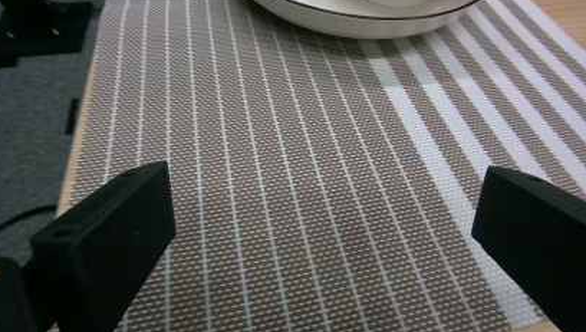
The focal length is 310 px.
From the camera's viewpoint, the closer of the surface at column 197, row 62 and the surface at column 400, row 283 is the surface at column 400, row 283.
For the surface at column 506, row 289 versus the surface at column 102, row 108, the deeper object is the surface at column 102, row 108.
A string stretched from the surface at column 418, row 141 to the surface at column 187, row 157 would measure 0.110 m.
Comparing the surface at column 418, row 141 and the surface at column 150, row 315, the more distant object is the surface at column 418, row 141.
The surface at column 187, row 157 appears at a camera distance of 0.140 m.
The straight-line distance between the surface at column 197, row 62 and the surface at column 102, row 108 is 0.055 m.
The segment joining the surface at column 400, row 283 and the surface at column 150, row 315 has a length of 0.088 m.
